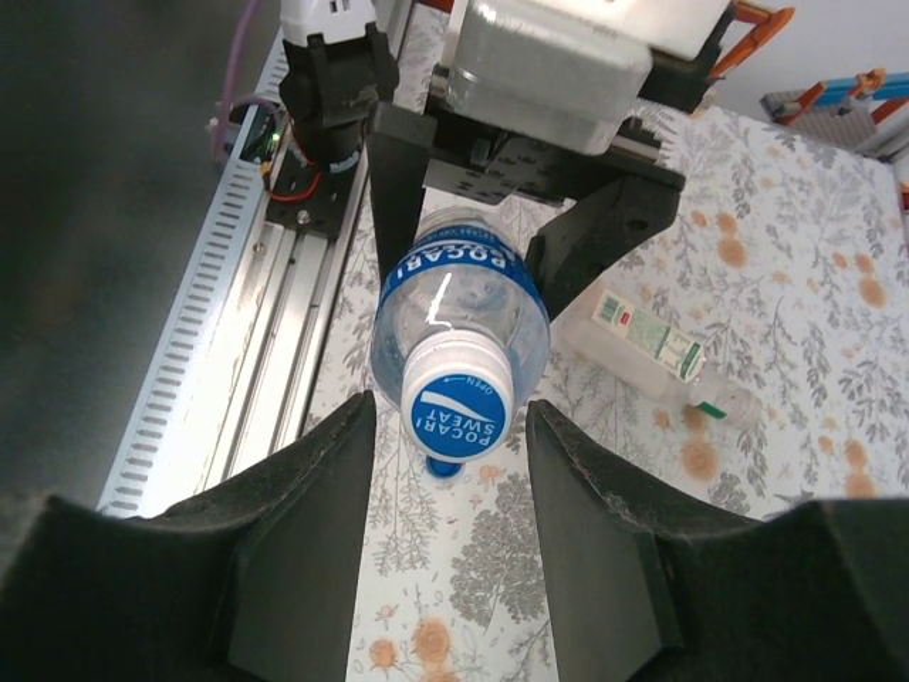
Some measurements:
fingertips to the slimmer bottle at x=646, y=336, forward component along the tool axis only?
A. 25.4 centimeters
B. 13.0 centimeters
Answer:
A
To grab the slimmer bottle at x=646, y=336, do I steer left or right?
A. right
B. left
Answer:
A
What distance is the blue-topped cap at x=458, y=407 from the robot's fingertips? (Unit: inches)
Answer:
0.3 inches
